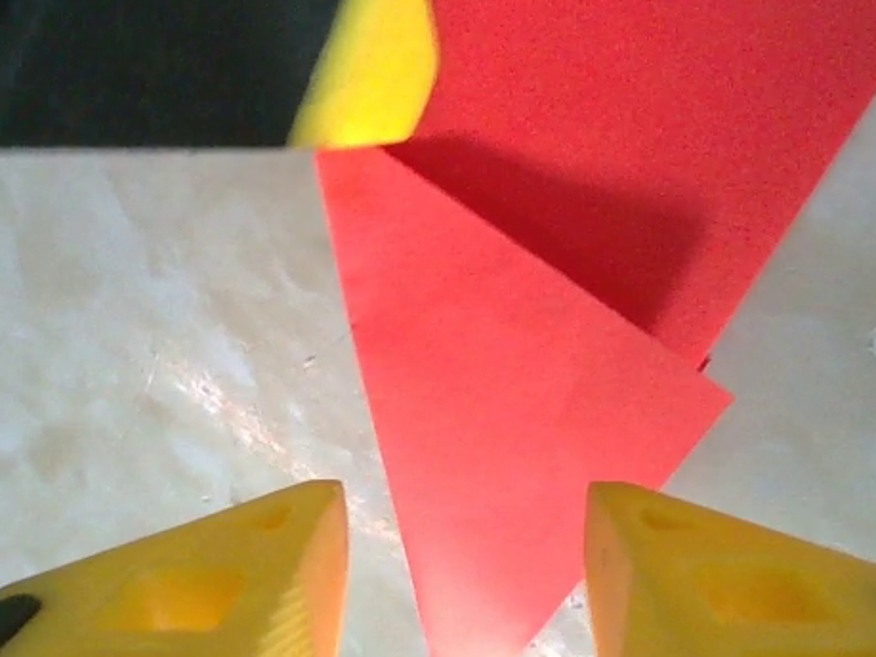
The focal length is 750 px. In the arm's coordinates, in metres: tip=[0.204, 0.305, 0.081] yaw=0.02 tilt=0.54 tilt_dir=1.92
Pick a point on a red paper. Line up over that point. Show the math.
Red paper: at (514, 390)
Spot straight below the gripper: (524, 422)
Error right in the picture ≈ -0.002 m
Error up in the picture ≈ 0.007 m
Picture right, in the arm's axes = (cos(yaw), sin(yaw)) = (cos(0.02), sin(0.02)) = (1.000, 0.020)
Picture up, in the arm's axes = (-sin(yaw), cos(yaw)) = (-0.020, 1.000)
Move = error right * picture right + error up * picture up = -0.002 * (1.000, 0.020) + 0.007 * (-0.020, 1.000) = (-0.002, 0.007) m
Goal = tip + move = (0.204, 0.305) + (-0.002, 0.007) = (0.202, 0.312) m
Length of the move = sqrt((-0.002)^2 + 0.007^2) = 0.007 m
Lined up already (within 0.02 m)? 0.007 < 0.02, so yes
